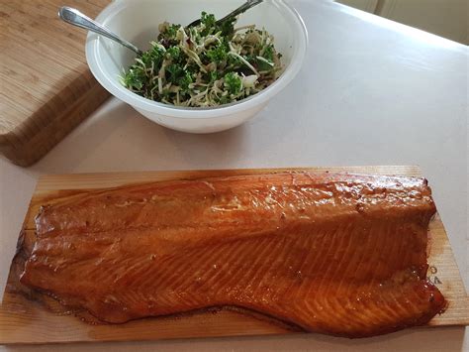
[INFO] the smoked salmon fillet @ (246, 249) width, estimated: 13.2 centimetres.
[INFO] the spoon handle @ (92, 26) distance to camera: 70.6 centimetres.
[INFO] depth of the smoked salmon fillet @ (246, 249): 64.1 centimetres.
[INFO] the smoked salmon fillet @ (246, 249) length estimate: 38.7 centimetres.
